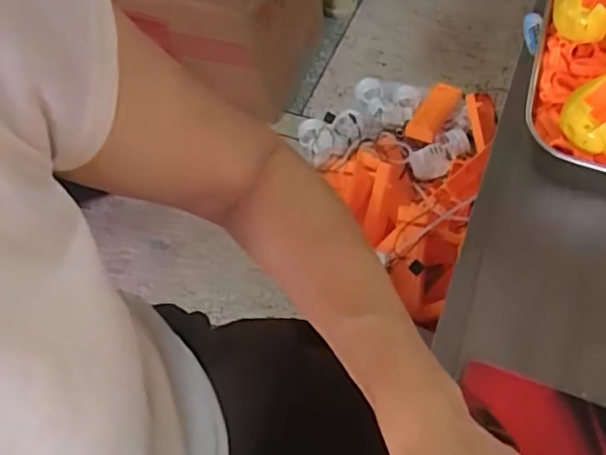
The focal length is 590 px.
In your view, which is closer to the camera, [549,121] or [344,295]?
[344,295]

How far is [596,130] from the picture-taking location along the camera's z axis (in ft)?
1.115

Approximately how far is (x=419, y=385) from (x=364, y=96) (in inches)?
18.27

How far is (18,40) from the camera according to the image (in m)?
0.213

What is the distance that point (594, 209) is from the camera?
38.1cm

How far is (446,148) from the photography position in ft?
2.075

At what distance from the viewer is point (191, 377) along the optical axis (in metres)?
0.428

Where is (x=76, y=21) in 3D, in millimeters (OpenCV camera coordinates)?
(-82, -77, 228)

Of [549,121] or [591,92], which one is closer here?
[591,92]

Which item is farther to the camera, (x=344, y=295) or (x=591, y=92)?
(x=591, y=92)

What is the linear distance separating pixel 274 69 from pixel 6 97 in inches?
46.78

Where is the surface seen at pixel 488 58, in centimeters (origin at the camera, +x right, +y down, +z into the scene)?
(46.2, -42.0, 136.4)

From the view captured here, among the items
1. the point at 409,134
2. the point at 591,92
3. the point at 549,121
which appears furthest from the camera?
the point at 409,134

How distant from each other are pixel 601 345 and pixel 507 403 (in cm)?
7.1

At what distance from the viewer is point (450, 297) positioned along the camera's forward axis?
1.253 ft

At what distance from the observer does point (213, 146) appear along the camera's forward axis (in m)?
0.328

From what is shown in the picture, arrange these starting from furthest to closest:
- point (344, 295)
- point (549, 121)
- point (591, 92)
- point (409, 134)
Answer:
1. point (409, 134)
2. point (549, 121)
3. point (591, 92)
4. point (344, 295)

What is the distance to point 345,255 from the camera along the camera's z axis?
1.054ft

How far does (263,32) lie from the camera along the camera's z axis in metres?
1.226

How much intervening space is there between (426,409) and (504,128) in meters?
0.254

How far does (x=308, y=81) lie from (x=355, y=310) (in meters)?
1.181

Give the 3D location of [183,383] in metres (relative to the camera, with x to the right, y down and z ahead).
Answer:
(-0.074, 0.100, 0.416)

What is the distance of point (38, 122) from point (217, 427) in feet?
0.876
